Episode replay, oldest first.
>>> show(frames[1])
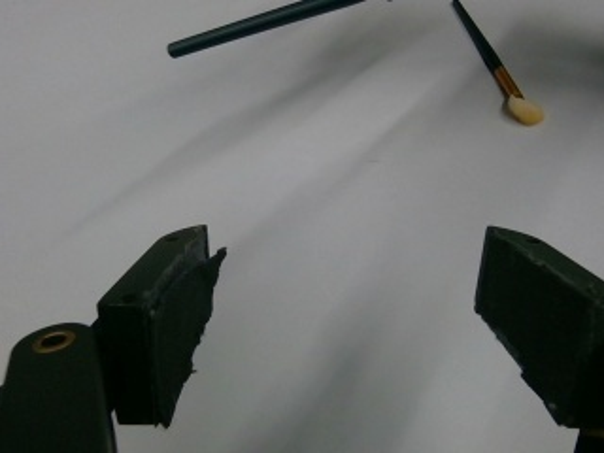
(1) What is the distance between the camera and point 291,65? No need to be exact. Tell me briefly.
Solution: 29 centimeters.
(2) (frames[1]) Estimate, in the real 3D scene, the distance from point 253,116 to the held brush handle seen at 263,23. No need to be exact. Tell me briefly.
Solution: Approximately 9 centimeters.
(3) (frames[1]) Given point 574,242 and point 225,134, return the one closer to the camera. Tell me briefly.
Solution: I'd say point 574,242.
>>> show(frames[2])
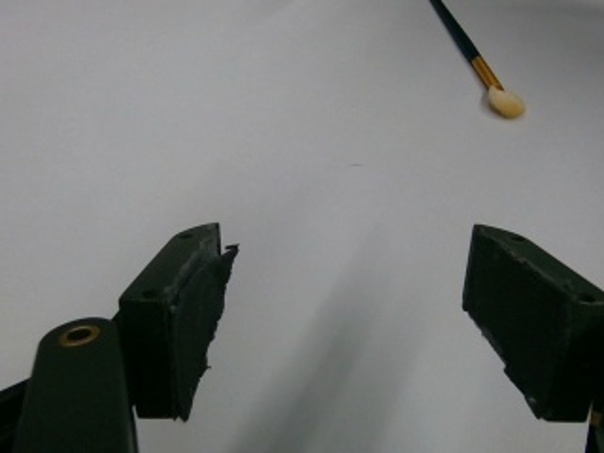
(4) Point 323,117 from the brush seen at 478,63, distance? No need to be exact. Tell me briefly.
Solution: approx 12 centimeters
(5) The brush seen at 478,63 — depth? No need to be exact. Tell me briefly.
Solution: 28 centimeters, roughly.
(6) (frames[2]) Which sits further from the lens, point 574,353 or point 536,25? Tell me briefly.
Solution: Farther: point 536,25
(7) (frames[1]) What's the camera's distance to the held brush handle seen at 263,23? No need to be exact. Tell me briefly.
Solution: I'd say 17 centimeters.
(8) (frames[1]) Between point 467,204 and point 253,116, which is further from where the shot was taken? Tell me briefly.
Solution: Point 253,116 is further.
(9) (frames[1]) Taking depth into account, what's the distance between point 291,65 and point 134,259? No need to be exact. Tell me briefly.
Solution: approx 18 centimeters
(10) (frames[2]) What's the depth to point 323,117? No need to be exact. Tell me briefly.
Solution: The depth is 24 centimeters.
